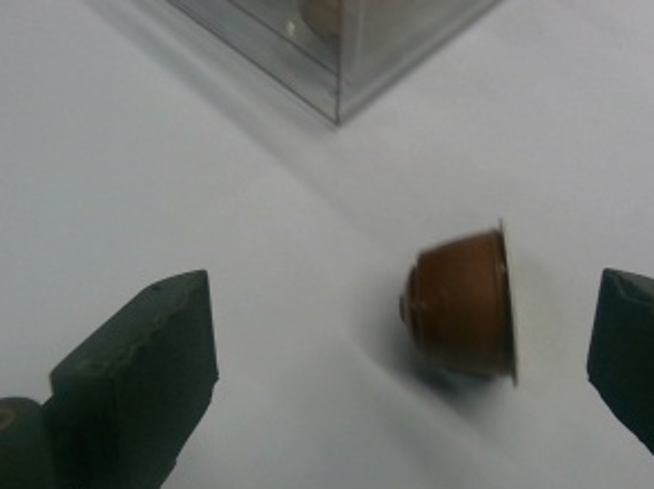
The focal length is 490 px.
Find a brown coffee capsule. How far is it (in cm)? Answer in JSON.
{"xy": [463, 313], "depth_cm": 14.3}
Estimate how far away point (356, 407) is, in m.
0.163
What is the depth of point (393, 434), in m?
0.160
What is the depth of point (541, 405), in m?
0.168
